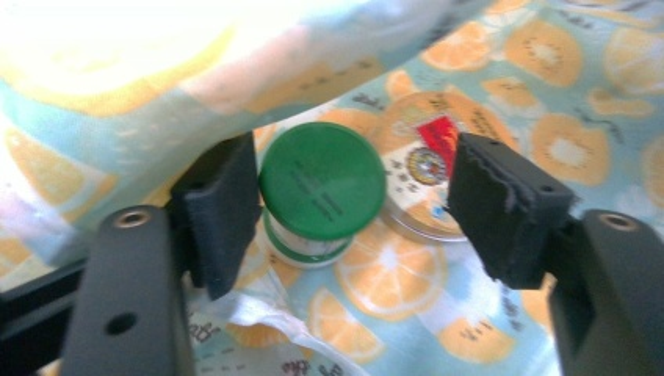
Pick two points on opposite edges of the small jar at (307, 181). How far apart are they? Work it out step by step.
Physical size ≈ 4.1 cm
Opposite edges: (270, 144), (358, 232)
Size in pixels = √((358 - 270)² + (232 - 144)²) = 124 px
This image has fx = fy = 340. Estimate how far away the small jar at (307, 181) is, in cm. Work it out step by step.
Distance from the camera = focal length · physical size / size in pixels = 340 · 4.1 / 124 = 11.2 cm
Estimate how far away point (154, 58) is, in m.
0.073
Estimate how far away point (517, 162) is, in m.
0.087
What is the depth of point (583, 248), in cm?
6.6
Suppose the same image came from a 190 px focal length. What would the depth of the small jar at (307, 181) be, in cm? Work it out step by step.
Distance from the camera = focal length · physical size / size in pixels = 190 · 4.1 / 124 = 6.3 cm
